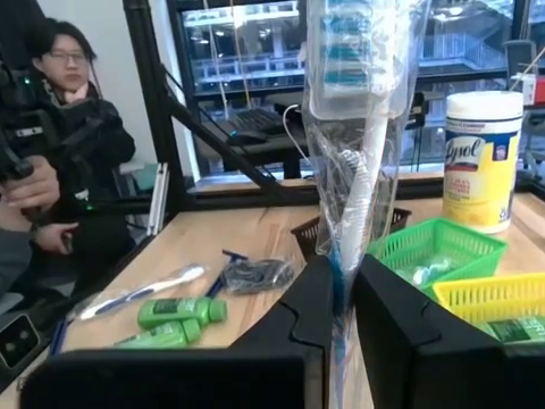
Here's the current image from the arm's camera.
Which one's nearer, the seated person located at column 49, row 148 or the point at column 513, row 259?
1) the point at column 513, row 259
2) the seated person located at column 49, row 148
1) the point at column 513, row 259
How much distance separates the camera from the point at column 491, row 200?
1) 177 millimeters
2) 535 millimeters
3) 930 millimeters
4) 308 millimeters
2) 535 millimeters
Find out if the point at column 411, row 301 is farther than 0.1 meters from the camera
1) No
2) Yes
1) No
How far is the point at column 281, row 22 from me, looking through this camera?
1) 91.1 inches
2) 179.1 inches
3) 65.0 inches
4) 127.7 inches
4) 127.7 inches
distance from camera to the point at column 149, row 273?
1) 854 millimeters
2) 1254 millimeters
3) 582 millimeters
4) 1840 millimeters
3) 582 millimeters
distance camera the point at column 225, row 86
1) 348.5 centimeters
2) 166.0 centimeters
1) 348.5 centimeters
